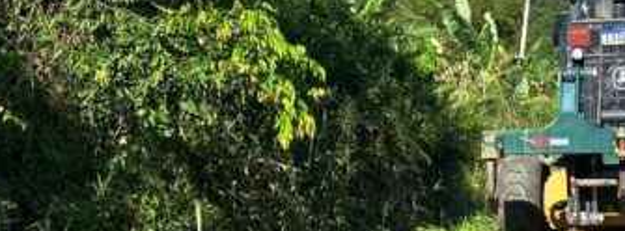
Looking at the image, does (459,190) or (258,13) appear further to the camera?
(459,190)

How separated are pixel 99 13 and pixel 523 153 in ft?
13.6

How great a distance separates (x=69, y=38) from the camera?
8805 mm

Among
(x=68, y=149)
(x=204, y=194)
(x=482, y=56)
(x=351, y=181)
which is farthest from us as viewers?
(x=482, y=56)

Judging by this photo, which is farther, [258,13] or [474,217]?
[474,217]

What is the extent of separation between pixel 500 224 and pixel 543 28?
146ft

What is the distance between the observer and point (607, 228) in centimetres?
1111

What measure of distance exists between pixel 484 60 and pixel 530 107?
1.43 metres

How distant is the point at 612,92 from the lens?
1128cm

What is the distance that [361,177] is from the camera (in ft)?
45.1

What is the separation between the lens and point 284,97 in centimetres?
988

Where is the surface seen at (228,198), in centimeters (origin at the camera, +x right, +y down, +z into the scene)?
(-76, 77, 1040)

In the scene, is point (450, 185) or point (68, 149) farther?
point (450, 185)

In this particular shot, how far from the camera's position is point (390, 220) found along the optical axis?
14.5 meters

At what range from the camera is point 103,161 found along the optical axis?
28.7ft

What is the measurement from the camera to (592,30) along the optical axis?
37.4ft

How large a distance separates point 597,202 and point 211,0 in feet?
13.7

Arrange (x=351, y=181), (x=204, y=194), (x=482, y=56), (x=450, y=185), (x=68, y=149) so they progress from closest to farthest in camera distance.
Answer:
1. (x=68, y=149)
2. (x=204, y=194)
3. (x=351, y=181)
4. (x=450, y=185)
5. (x=482, y=56)

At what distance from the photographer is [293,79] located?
1029cm

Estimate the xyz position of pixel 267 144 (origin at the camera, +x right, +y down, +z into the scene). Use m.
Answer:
(-0.42, 0.28, 10.89)

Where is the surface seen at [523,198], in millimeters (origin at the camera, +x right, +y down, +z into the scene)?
(2022, 798, 10473)

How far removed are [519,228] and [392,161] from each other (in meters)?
3.91

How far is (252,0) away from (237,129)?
118 centimetres
